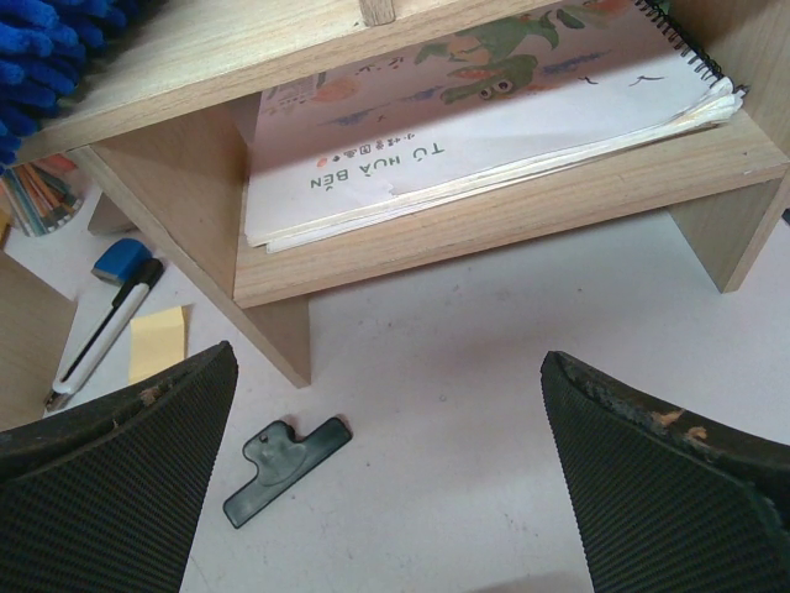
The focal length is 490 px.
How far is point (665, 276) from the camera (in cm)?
36.8
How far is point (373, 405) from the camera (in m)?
0.36
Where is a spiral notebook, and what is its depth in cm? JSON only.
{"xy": [514, 99], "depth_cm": 29.7}
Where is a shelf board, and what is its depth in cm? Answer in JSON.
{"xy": [728, 157], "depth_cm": 26.0}
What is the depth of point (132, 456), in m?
0.09
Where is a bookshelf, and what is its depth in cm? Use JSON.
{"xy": [141, 116], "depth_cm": 18.7}
